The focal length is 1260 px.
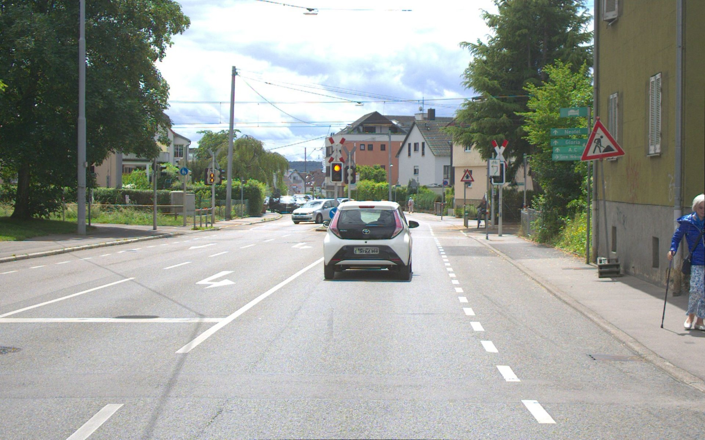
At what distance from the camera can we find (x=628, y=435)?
27.2 feet

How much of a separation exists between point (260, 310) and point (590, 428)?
8.98 meters

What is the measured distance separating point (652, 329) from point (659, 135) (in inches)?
301

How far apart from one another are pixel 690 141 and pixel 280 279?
8.25 m

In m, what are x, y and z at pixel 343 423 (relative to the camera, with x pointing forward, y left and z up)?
(8.50, 0.05, -1.40)

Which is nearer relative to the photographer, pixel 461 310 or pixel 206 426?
pixel 206 426

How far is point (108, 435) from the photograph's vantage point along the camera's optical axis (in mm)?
8094

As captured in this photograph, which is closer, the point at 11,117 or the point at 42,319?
the point at 42,319

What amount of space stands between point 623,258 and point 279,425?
16.4 m

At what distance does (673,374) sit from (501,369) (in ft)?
5.05

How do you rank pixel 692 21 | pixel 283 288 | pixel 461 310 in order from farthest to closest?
1. pixel 283 288
2. pixel 692 21
3. pixel 461 310

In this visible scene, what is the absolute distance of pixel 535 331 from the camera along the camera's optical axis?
1486 cm

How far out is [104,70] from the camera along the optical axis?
4749 centimetres

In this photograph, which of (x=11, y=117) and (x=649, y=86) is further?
(x=11, y=117)

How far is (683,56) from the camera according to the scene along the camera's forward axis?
64.6 ft

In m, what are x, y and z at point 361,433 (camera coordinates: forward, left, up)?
(8.20, -0.08, -1.41)

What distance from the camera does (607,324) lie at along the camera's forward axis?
15558 millimetres

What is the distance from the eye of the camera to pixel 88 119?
49986mm

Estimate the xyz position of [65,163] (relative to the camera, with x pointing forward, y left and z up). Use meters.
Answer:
(48.25, 10.90, 1.97)

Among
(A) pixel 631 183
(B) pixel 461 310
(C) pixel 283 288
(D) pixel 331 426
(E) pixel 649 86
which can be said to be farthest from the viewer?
(A) pixel 631 183

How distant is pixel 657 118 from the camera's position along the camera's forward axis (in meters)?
21.8

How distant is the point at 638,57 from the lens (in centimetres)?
2387

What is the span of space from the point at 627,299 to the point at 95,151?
30665 millimetres
